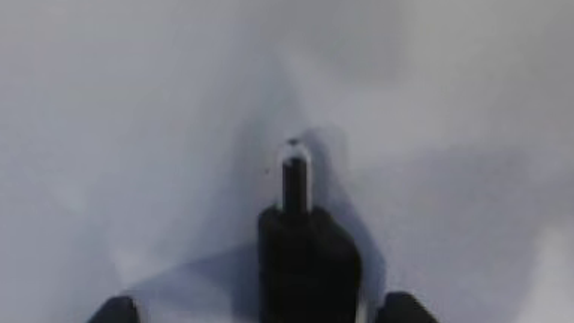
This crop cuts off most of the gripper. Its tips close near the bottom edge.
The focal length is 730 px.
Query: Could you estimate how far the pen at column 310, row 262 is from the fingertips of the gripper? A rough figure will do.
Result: Approx. 2 cm
